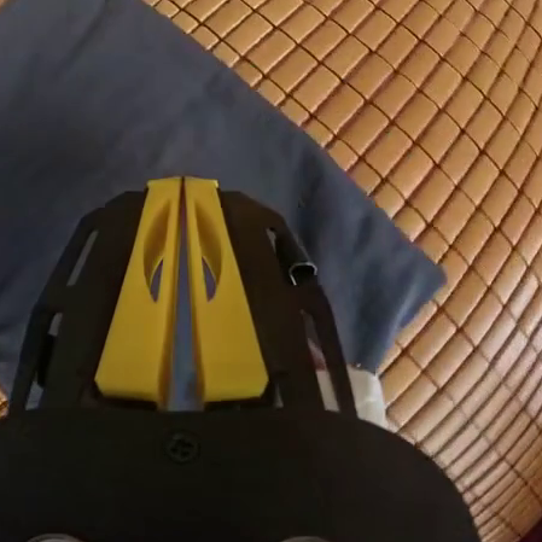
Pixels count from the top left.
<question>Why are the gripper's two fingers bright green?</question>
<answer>They aren't green; they're yellow.</answer>
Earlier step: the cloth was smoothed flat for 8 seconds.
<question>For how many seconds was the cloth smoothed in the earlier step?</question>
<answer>It was smoothed for 8 seconds.</answer>
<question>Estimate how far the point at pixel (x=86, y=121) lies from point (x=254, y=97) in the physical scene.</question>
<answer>13.4 cm</answer>
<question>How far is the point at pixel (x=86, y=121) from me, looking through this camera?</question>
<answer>21.4 cm</answer>
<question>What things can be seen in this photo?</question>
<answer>A black gripper with yellow fingers, a dark blue-grey cloth, a bit of something white, and a tan surface made of small tiles.</answer>
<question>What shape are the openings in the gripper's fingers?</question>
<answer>Curved, like narrow half-ovals.</answer>
